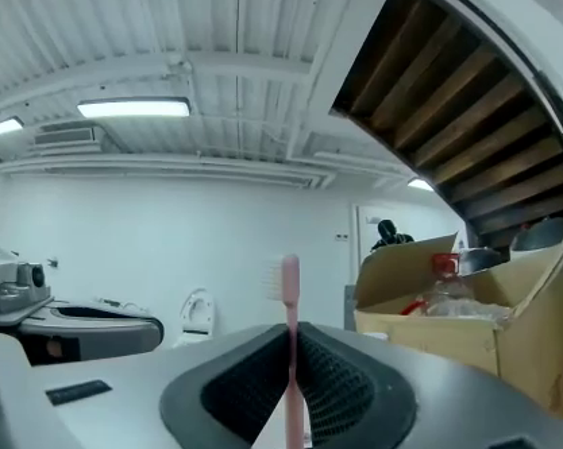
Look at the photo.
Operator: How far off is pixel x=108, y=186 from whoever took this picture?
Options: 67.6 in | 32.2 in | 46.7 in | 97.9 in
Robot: 97.9 in
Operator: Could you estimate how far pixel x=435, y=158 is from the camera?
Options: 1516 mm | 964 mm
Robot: 1516 mm
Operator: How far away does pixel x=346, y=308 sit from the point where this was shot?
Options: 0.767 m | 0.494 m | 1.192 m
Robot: 1.192 m
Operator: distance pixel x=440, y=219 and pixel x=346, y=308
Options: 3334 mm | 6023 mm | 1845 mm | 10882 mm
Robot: 3334 mm
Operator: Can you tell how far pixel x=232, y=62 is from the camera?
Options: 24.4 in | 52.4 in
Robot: 52.4 in
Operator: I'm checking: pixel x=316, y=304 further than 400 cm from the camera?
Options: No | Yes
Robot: No
